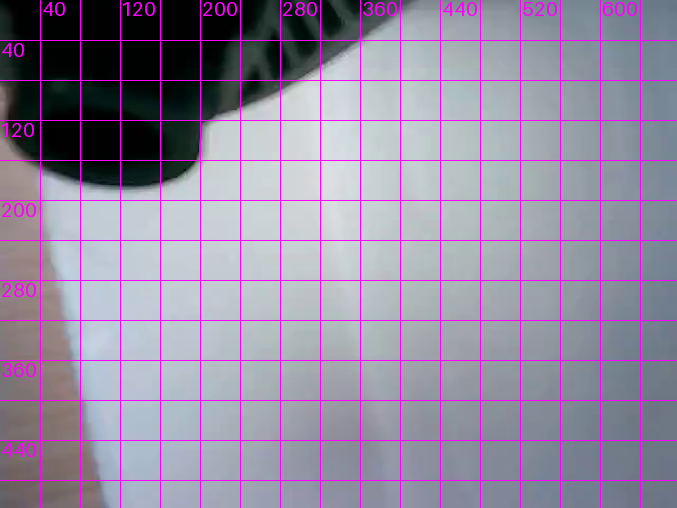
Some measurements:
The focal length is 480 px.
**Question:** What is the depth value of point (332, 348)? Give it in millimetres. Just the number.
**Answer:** 243

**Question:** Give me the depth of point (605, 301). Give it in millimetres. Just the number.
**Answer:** 242

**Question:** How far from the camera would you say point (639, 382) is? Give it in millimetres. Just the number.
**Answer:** 246

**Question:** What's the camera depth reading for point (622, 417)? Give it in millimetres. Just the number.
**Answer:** 247

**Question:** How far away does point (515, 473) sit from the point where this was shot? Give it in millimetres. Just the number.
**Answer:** 249

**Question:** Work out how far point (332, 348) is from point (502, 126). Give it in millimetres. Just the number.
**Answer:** 139

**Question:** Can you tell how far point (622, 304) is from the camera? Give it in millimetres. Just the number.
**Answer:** 242

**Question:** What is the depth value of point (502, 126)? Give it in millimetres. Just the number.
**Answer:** 234

